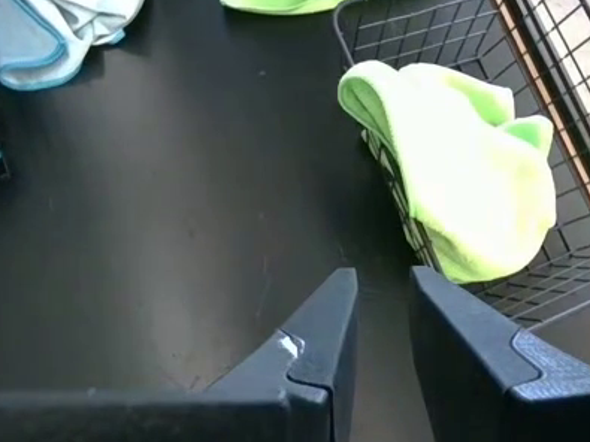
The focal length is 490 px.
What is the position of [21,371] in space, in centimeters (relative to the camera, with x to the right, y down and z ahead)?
(-22.0, 12.2, 42.0)

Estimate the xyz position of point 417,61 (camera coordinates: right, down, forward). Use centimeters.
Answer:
(13.1, -16.9, 50.2)

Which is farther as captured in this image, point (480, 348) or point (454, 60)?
point (454, 60)

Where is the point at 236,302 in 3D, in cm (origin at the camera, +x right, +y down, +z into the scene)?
(-5.0, 7.2, 43.9)

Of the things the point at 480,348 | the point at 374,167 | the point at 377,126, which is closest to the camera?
the point at 480,348

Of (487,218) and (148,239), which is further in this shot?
(148,239)

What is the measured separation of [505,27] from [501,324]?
539 millimetres

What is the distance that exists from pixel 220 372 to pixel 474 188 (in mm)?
261

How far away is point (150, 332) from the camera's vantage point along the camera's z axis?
0.43 m

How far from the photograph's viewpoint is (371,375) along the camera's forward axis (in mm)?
431

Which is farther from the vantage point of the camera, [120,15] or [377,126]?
[120,15]

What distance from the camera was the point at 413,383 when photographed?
43.2 centimetres

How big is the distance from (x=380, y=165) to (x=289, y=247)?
11.8 cm

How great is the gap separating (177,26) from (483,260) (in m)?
0.37

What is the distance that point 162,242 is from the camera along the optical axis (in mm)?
447

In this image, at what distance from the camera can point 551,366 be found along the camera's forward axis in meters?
0.06

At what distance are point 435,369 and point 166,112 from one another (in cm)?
43.8

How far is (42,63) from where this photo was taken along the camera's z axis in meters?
0.45

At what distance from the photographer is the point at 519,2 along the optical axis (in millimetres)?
510

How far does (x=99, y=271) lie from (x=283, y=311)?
0.16 metres

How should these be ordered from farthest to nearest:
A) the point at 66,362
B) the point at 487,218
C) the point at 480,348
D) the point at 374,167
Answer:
1. the point at 374,167
2. the point at 66,362
3. the point at 487,218
4. the point at 480,348

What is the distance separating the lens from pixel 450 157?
1.116 feet

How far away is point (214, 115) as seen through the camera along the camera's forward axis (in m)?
0.48
